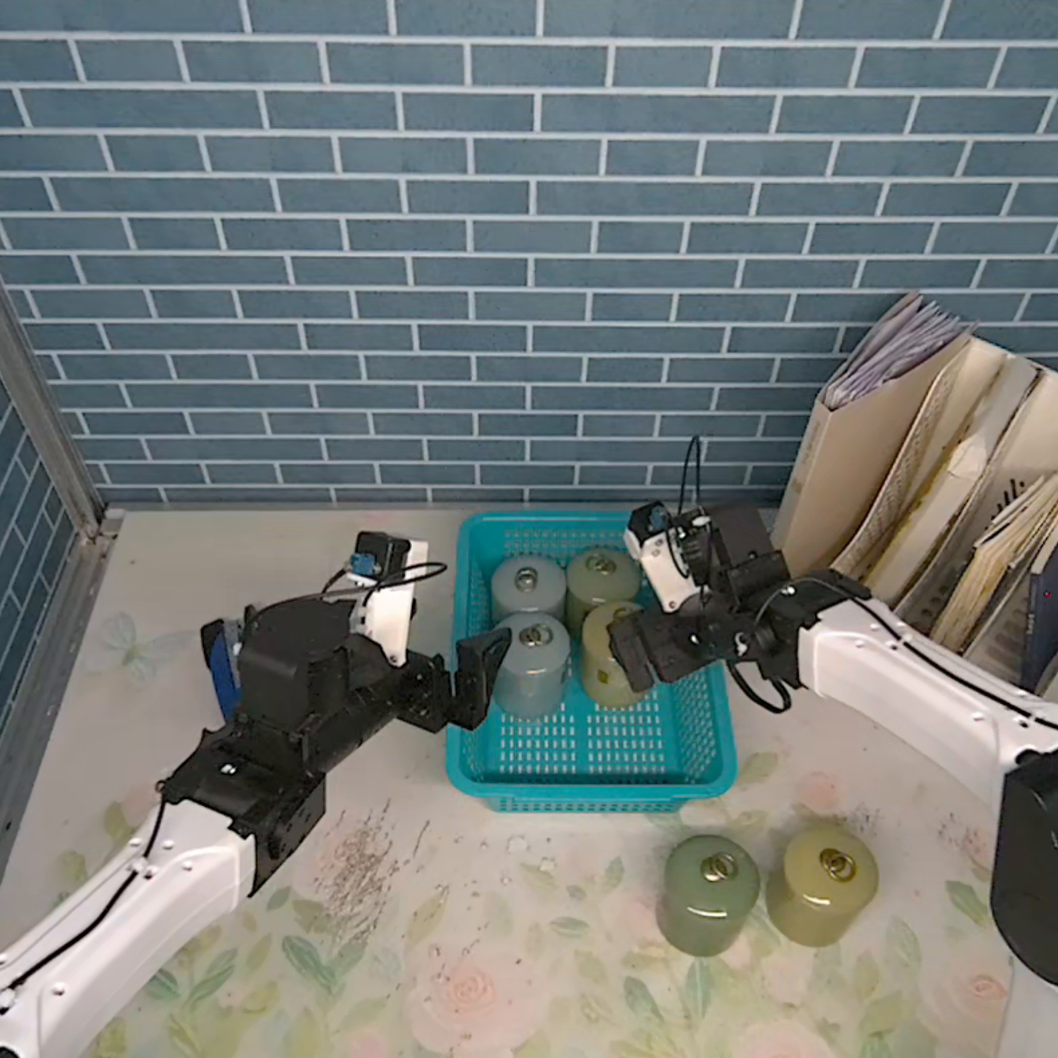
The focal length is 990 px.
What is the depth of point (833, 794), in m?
0.992
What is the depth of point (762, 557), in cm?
74.4
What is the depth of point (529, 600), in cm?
103.7
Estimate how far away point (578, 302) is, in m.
1.048
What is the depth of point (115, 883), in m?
0.516
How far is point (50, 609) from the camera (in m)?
1.192
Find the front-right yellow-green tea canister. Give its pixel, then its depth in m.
(821, 887), 0.839 m
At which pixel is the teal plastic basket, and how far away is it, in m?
(482, 543), 1.087 m
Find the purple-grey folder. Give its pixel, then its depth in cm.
(917, 327), 99.1 cm
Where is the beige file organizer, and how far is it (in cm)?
(988, 499), 109.5 cm
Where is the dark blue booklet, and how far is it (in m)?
(1050, 622), 0.978 m
